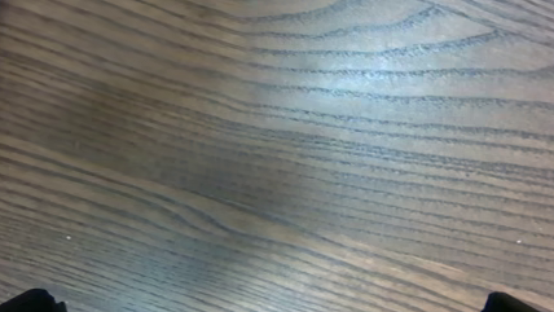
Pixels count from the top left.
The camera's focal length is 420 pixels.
What's the z-distance of point column 196, row 212 from the camera? A rough figure will do.
=> 0.21 m
Give the depth of point column 193, row 51 relative to the camera. A rough figure will do.
=> 0.20 m
What distance is there between point column 198, row 7 and point column 330, row 201? A rough figure will do.
=> 0.11 m
I want to know how far point column 351, row 171 is from the camera. A rough figure will do.
=> 0.21 m
